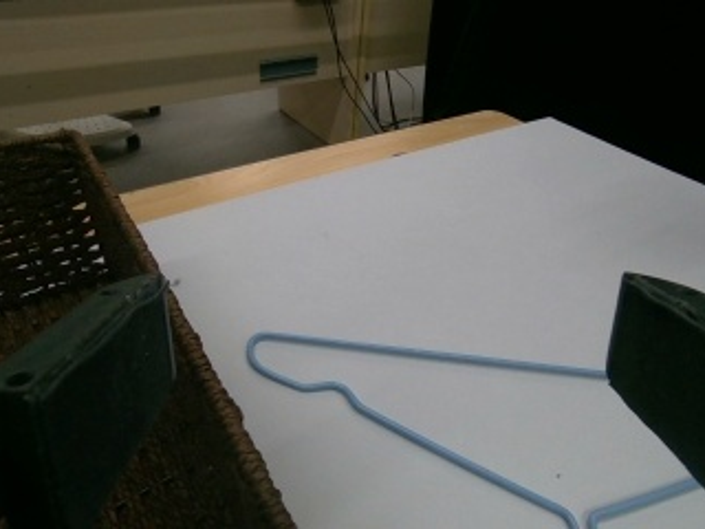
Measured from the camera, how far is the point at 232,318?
0.345 metres

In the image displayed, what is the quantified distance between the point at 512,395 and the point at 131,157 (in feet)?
5.768

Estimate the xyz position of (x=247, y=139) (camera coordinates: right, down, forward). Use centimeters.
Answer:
(-41.9, -49.8, 190.1)

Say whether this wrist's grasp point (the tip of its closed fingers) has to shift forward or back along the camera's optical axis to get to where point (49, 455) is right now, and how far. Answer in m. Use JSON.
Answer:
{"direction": "back", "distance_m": 0.056}

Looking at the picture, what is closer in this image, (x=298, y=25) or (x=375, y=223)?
(x=375, y=223)

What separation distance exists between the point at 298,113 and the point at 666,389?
6.860 ft

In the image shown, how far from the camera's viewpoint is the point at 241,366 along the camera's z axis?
312 mm

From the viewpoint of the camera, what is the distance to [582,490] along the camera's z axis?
0.866 feet

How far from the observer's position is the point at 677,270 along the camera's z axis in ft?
1.406

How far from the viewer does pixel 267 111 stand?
2137mm

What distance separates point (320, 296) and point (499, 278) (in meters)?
0.151

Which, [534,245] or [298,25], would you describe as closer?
[534,245]

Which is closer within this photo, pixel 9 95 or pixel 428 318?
pixel 428 318

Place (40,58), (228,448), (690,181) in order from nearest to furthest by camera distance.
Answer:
1. (228,448)
2. (690,181)
3. (40,58)

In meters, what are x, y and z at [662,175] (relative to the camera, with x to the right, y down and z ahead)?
(0.367, -0.106, 0.574)

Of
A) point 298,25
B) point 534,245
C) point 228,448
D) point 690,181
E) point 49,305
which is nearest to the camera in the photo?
point 228,448

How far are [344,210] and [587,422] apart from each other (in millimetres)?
272

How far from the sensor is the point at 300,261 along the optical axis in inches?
15.80

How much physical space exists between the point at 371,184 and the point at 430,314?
0.197 m

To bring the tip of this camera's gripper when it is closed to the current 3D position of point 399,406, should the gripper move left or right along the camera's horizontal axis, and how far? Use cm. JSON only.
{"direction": "right", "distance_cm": 2.3}

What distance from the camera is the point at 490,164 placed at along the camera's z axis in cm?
56.9

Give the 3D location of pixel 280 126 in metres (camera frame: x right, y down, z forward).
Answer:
(-0.305, -0.584, 2.020)

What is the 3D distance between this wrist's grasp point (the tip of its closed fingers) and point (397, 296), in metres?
0.265

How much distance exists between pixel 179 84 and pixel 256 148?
48.6 centimetres

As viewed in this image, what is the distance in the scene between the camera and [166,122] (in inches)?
78.16

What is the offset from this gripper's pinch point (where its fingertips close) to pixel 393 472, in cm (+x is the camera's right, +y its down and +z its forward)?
(1.6, 10.7, 15.0)

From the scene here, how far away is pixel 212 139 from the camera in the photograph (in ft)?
6.170
